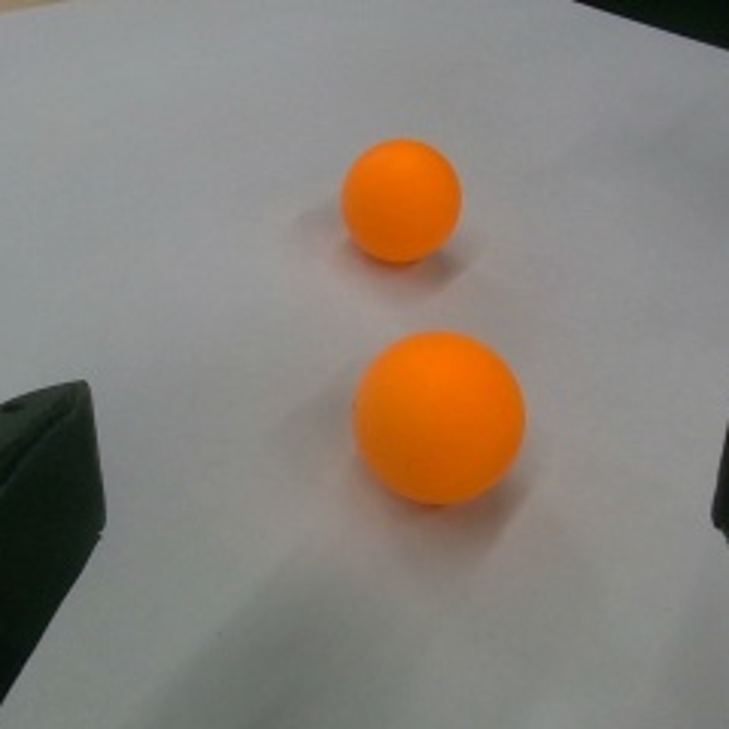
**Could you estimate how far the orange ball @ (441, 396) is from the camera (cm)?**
The depth is 14.0 cm.

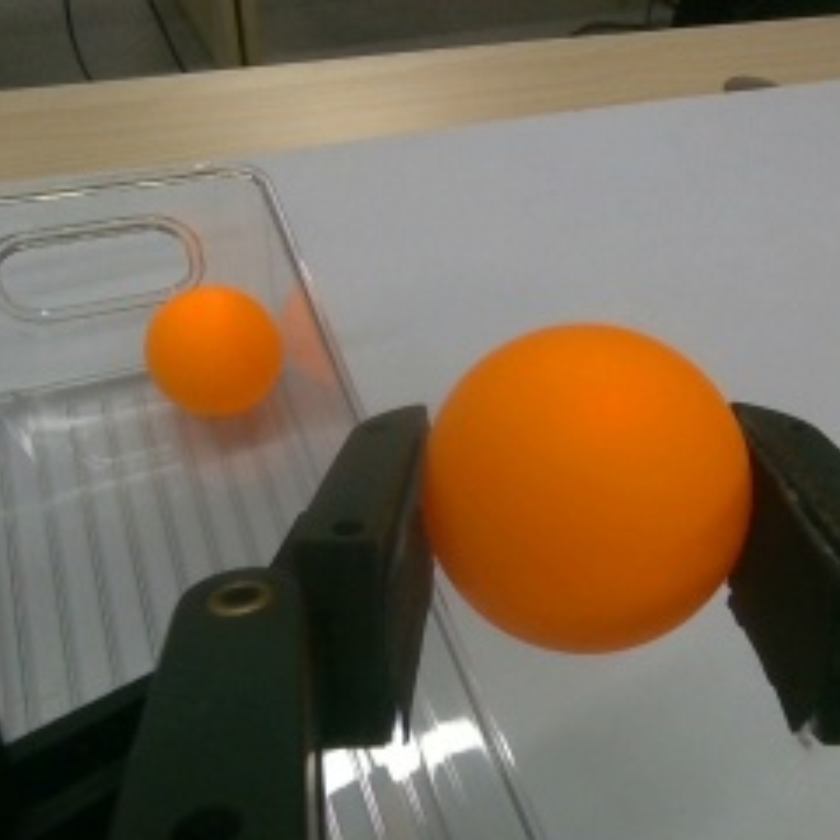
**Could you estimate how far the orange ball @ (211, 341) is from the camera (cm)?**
The depth is 22.3 cm.

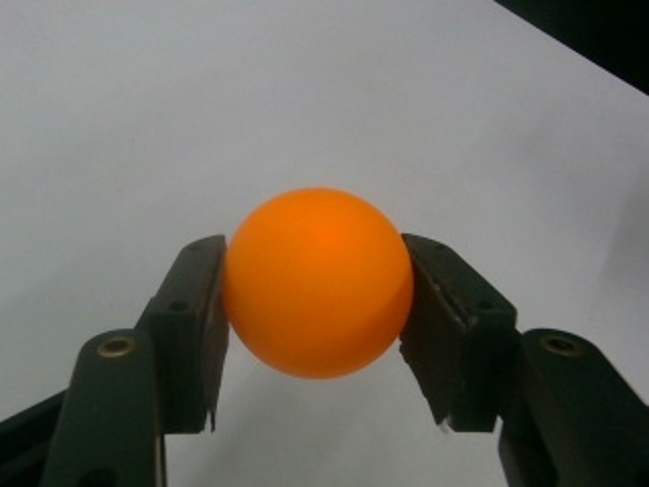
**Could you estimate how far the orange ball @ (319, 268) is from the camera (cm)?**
The depth is 7.0 cm.

